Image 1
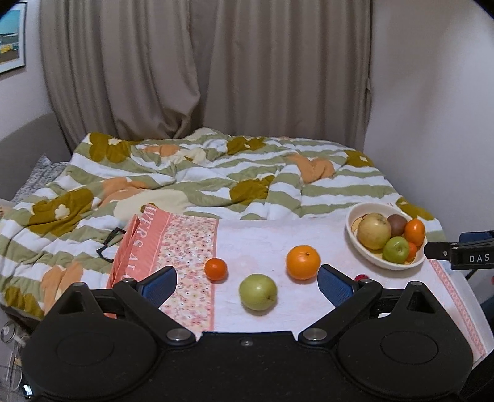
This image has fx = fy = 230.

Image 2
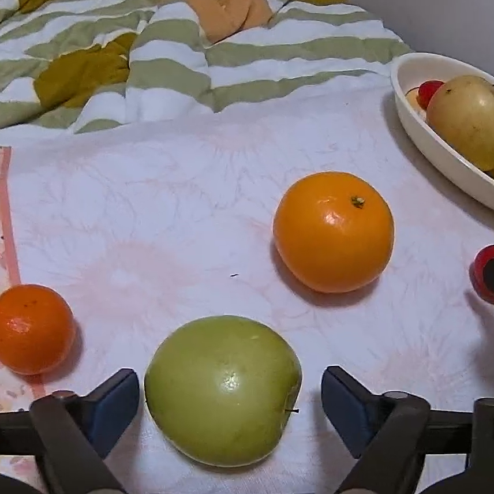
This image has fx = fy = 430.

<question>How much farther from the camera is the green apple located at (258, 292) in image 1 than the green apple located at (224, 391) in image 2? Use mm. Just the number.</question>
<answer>177</answer>
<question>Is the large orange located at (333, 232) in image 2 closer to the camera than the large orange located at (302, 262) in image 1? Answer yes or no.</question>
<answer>yes</answer>
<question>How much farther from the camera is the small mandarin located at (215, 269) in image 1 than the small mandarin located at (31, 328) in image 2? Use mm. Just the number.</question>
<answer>206</answer>
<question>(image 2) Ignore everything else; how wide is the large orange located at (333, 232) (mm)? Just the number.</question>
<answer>57</answer>
